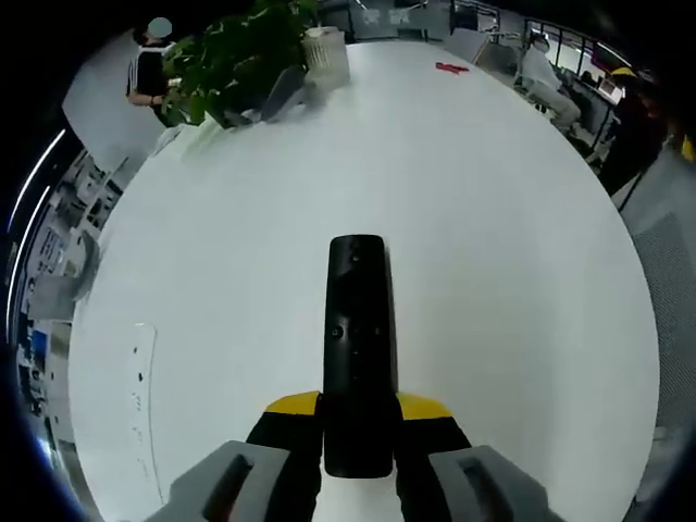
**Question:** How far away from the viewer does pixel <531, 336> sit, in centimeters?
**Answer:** 12.6 cm

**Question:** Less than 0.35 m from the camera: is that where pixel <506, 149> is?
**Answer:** yes

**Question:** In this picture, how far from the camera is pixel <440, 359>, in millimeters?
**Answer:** 132 mm

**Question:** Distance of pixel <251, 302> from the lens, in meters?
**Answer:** 0.166 m

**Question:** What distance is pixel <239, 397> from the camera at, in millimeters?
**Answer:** 135 mm

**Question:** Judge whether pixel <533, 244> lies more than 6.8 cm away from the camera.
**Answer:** yes

